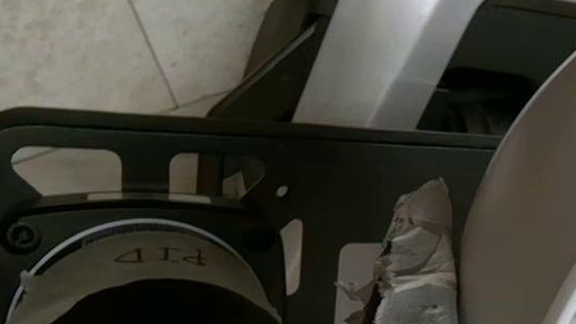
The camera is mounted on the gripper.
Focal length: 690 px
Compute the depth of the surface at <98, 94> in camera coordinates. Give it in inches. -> 26.1 in.
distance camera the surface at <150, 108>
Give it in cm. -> 67.8 cm.
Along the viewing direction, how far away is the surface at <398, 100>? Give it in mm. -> 460 mm.
